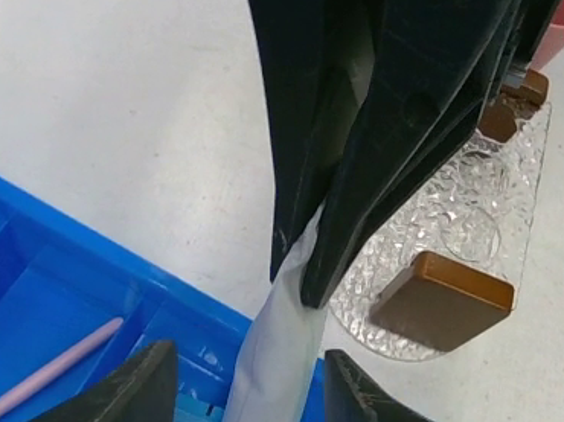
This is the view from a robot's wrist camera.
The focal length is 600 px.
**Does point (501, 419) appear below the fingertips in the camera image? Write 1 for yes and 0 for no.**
1

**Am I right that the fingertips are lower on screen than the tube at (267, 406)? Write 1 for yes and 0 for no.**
0

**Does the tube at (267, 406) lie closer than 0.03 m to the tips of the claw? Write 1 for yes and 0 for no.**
0

